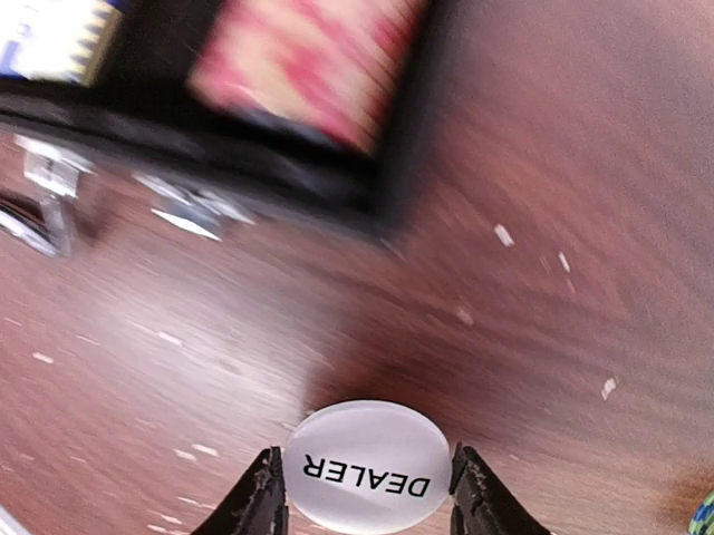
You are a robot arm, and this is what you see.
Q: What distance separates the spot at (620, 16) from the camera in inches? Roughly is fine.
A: 4 inches, roughly.
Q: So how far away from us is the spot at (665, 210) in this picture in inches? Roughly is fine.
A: About 4 inches from the camera.
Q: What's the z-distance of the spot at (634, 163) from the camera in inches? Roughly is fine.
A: Somewhere near 4 inches.
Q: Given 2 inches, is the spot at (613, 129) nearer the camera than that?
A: no
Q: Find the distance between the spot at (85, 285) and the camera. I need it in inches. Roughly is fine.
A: Maybe 4 inches.
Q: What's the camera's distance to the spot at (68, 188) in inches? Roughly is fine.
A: The camera is 3 inches from the spot at (68, 188).
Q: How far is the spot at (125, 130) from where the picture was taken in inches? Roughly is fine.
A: Around 3 inches.
